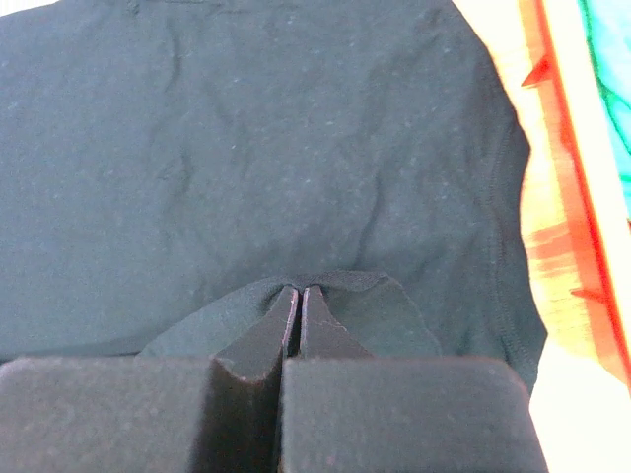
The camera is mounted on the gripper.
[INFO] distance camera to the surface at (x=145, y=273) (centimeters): 32
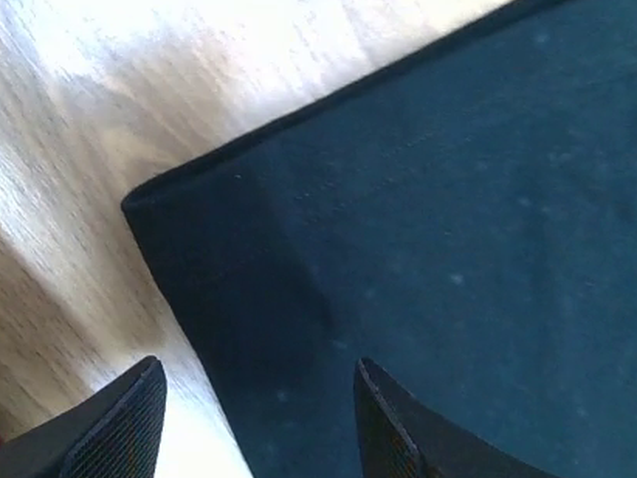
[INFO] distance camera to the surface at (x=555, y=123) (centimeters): 17
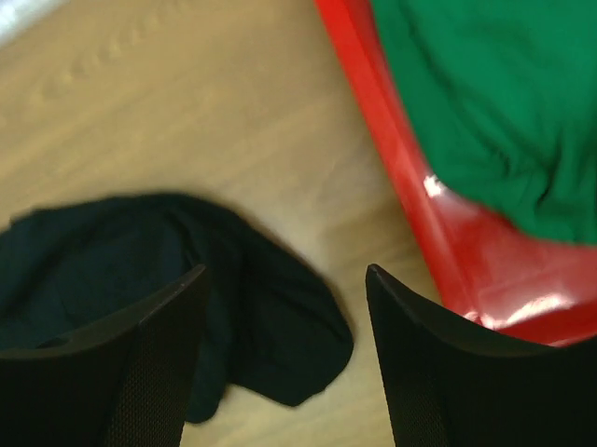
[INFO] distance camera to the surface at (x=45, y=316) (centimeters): 29
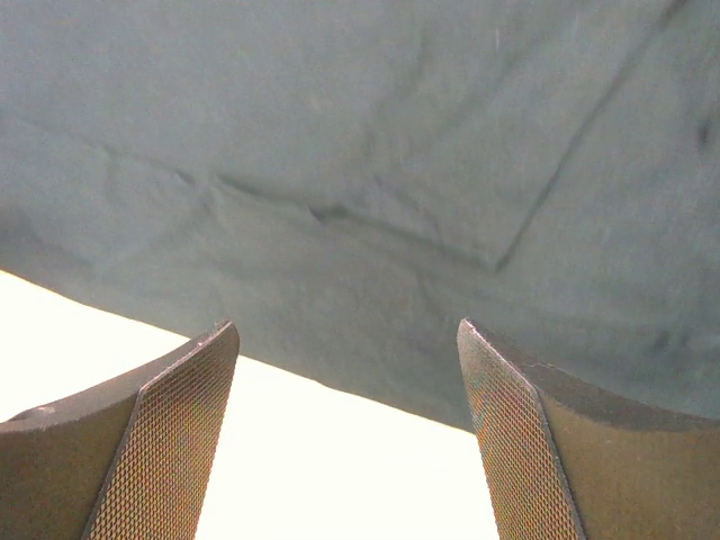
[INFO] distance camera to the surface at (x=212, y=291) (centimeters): 32
